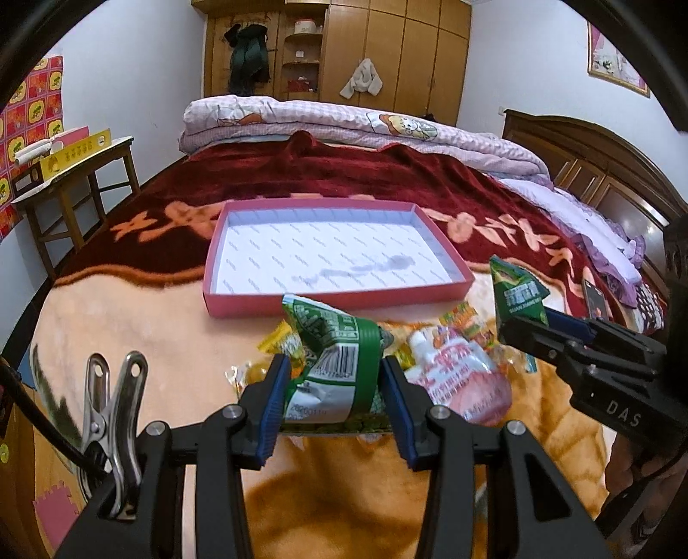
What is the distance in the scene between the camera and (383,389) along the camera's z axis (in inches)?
4.06

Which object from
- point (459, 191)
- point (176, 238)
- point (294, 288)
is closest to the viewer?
point (294, 288)

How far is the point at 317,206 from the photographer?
354mm

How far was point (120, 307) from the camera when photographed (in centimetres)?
22.2

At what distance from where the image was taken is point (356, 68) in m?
1.965

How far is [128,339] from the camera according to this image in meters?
0.200

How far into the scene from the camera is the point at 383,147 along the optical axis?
892 millimetres

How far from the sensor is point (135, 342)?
0.199m

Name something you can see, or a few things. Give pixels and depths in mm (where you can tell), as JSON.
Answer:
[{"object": "pink pouch", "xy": [455, 374], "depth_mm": 160}, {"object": "wooden side table", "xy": [72, 181]}, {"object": "folded pink quilt", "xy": [344, 120], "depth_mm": 915}, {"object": "shallow pink box", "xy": [336, 301]}, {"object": "green pea snack bag", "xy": [336, 357], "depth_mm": 99}]

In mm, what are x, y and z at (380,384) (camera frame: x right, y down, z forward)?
(20, 38, 107)

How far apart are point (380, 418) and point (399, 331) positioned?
0.108 meters

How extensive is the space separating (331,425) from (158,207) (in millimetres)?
468

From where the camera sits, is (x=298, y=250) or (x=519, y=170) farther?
(x=519, y=170)

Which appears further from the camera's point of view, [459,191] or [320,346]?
[459,191]

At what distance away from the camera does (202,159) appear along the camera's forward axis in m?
0.674

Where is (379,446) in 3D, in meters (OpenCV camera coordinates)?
(0.034, 0.111, 0.166)

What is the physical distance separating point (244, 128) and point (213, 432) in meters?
1.126

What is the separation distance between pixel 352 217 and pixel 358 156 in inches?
20.45
